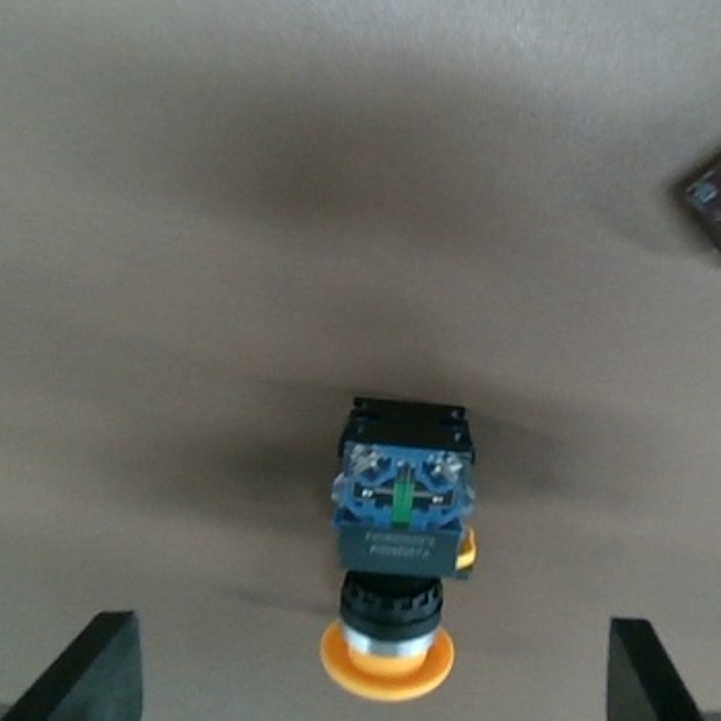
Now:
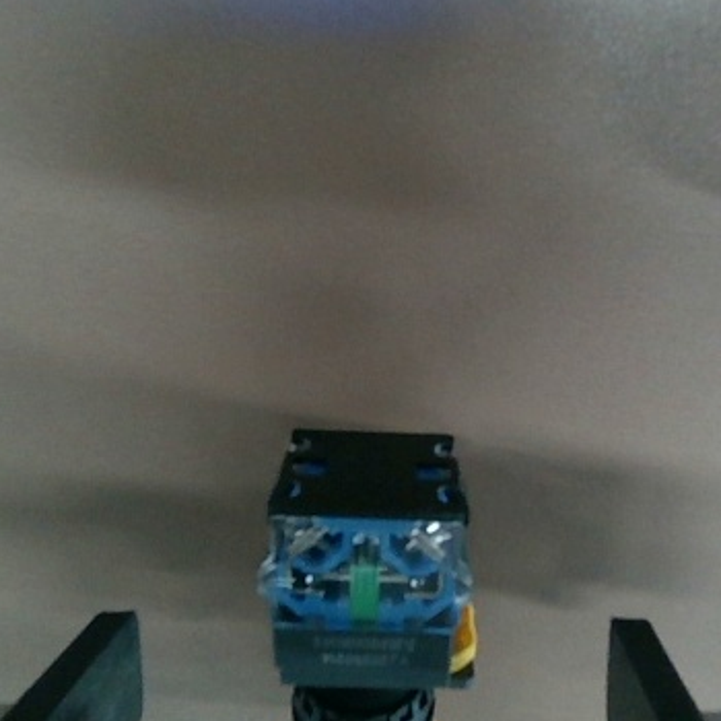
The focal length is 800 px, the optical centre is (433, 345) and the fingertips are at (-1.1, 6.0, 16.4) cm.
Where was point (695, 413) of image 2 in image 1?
[633, 397]
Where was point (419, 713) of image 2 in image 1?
[432, 601]
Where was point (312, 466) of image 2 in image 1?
[368, 418]
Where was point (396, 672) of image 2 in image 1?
[420, 562]
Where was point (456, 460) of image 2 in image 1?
[466, 421]
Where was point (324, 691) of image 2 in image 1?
[368, 576]
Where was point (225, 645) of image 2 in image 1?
[283, 563]
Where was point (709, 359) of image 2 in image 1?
[642, 360]
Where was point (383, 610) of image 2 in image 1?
[414, 516]
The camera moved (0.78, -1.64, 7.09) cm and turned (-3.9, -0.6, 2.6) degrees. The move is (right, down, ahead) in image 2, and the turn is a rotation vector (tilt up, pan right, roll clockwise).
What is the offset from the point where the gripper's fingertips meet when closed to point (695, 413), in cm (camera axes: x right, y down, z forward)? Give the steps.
Same point in image 1: (633, 397)
Lens distortion: small
With the camera's turn undone = (633, 397) rotated by (3.9, 0.6, -2.6) degrees = (642, 333)
Shift in y = 333 - 413 = -80 px
Pixels from centre = 333 - 345 = -12 px
Depth = (focal length · move down - pixels from centre · move ahead) / shift = (800 · (-1.64) - (-12) · 7.09) / (-80) = (-1312 - (-85.08)) / (-80) = -1226.92 / (-80) = 15.3 cm
Right of the camera = (x - centre x) · depth / focal length = (695 - 433) · 15.3 / 800 = 5.0 cm
Down from the camera = (y - centre y) · depth / focal length = (413 - 345) · 15.3 / 800 = 1.3 cm
Offset = (right, down, depth) - fingertips = (5.0, 1.3, 15.3) - (-1.1, 6.0, 16.4) = (6.1, -4.7, -1.1) cm
Would closing now pinch that exact spot? no
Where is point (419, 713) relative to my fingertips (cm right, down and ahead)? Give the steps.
Same point in image 1: (432, 601)
Lens distortion: small
With the camera's turn undone = (432, 601) rotated by (3.9, 0.6, -2.6) degrees = (450, 542)
Shift in y = 542 - 713 = -171 px
Pixels from centre = 542 - 345 = 197 px
Depth = (focal length · move down - pixels from centre · move ahead) / shift = (800 · (-1.64) - 197 · 7.09) / (-171) = (-1312 - 1396.73) / (-171) = -2708.73 / (-171) = 15.8 cm
Right of the camera = (x - centre x) · depth / focal length = (419 - 433) · 15.8 / 800 = -0.3 cm
Down from the camera = (y - centre y) · depth / focal length = (713 - 345) · 15.8 / 800 = 7.3 cm
Offset = (right, down, depth) - fingertips = (-0.3, 7.3, 15.8) - (-1.1, 6.0, 16.4) = (0.8, 1.3, -0.6) cm
Would closing now pinch that exact spot? maybe
